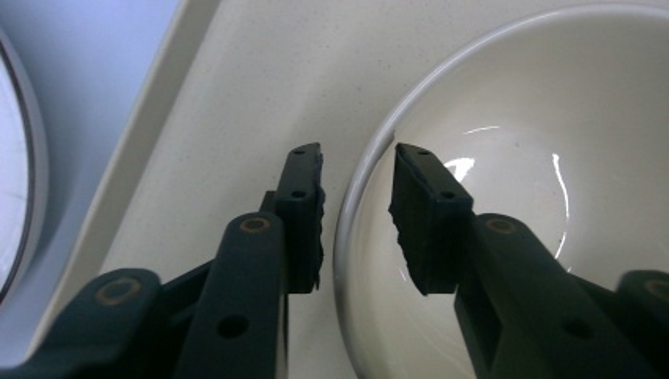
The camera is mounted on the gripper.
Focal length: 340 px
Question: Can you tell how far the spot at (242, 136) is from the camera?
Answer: 14.0 cm

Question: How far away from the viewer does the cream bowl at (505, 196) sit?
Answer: 14.1 cm

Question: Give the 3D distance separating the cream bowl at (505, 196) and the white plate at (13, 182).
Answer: 19.6 cm

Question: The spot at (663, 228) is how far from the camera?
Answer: 12.7 cm

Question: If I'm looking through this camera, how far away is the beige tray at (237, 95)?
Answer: 13.8 cm

